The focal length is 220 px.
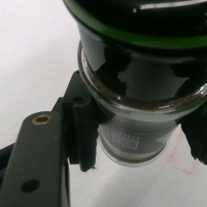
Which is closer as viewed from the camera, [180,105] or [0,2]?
[180,105]

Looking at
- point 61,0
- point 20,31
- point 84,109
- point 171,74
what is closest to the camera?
point 171,74

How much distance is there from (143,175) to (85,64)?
0.150m

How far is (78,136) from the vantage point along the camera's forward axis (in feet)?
0.286

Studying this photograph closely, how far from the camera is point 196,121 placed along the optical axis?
0.307 ft

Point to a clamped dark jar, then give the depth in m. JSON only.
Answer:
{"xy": [147, 85], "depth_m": 0.065}

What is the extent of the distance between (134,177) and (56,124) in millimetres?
141

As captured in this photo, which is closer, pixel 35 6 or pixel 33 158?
pixel 33 158

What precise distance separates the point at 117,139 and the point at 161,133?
21 mm

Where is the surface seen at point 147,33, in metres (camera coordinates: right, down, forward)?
(0.009, -0.015, 0.047)

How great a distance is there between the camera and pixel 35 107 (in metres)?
0.227

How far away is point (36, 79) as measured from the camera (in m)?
0.242

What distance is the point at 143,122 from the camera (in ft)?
0.274

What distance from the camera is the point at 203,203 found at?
19.0cm

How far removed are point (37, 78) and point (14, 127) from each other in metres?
0.056

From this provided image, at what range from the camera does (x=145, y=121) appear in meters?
0.083

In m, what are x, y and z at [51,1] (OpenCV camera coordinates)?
(-0.066, -0.132, 0.297)

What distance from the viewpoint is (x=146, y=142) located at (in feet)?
0.335

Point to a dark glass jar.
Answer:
(138,101)
